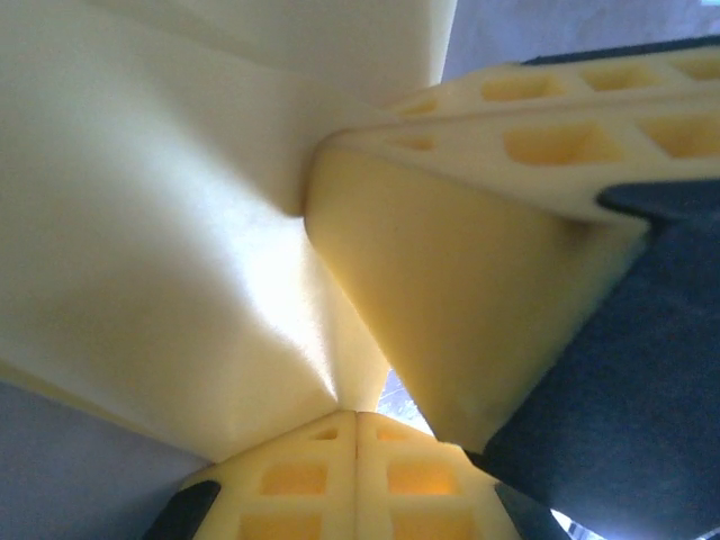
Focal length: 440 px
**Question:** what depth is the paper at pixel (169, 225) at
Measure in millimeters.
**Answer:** 50mm

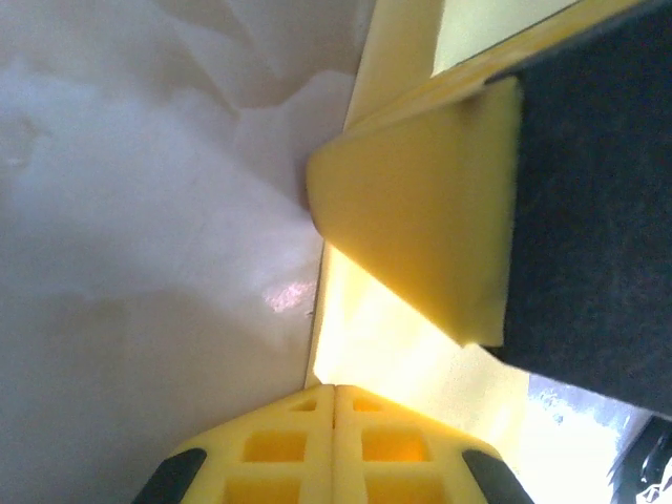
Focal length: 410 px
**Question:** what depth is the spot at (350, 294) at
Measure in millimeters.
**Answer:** 88mm

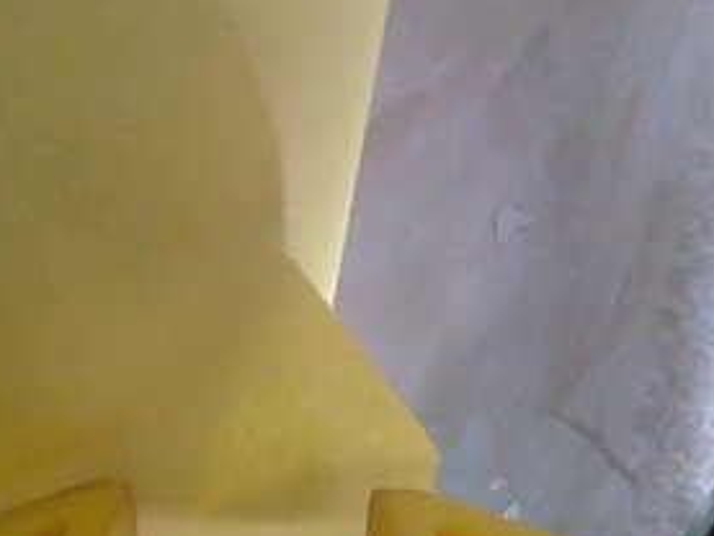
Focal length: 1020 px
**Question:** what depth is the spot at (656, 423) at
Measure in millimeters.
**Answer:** 297mm

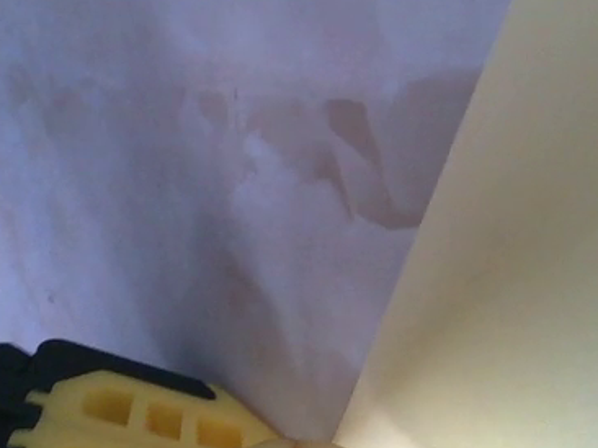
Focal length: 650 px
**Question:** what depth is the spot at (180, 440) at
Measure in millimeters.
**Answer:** 126mm

